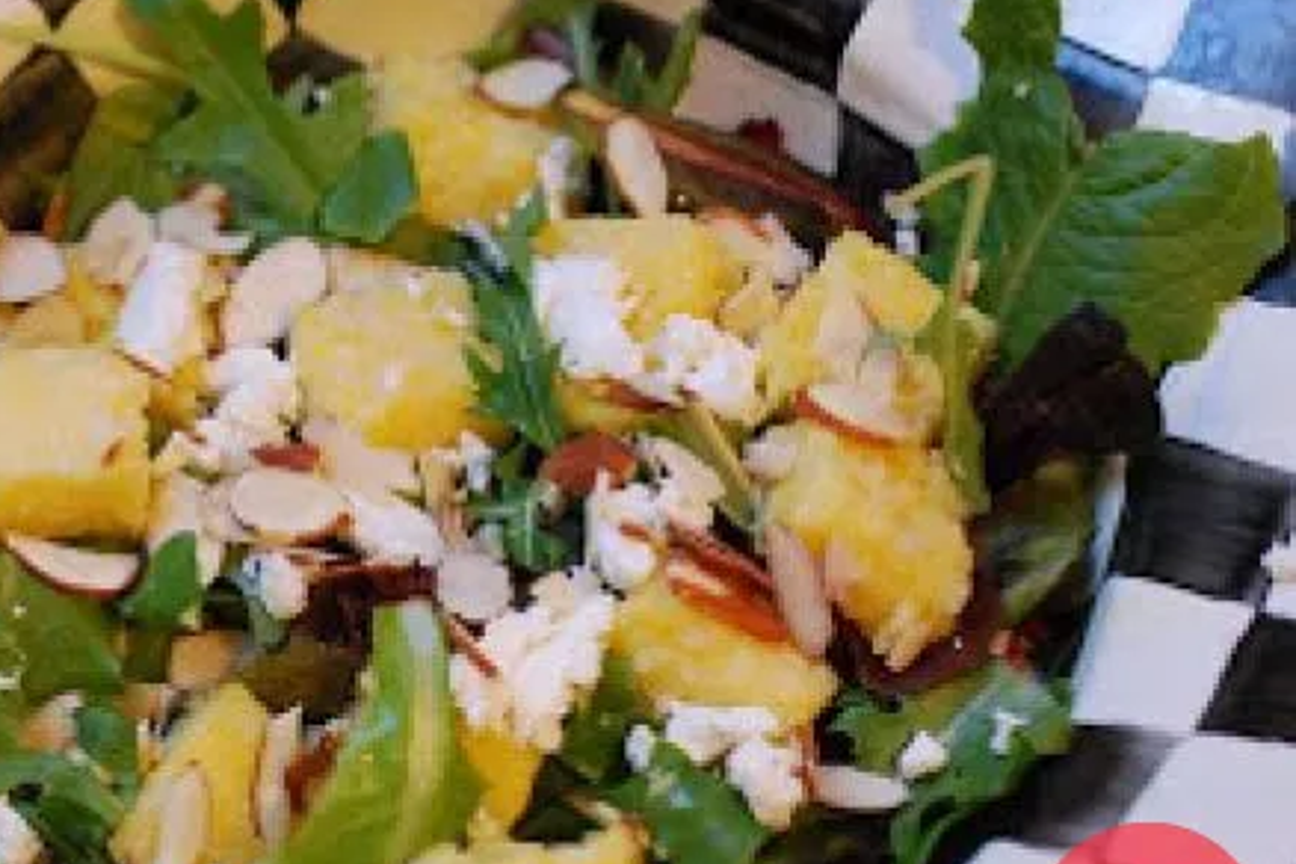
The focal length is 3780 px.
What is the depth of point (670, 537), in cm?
36.6
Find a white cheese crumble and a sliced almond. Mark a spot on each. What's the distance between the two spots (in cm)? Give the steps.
White cheese crumble: pixel (537, 664), depth ≈ 35.4 cm
Sliced almond: pixel (276, 773), depth ≈ 35.3 cm
Gap in the image plane ≈ 2.6 cm
Depth gap = 35.4 - 35.3 = 0.1 cm
Straight-line distance = √(gap in the image plane² + depth gap²) = √(2.6² + 0.1²) = 2.6 cm
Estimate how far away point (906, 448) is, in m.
0.371
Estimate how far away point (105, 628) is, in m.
0.368
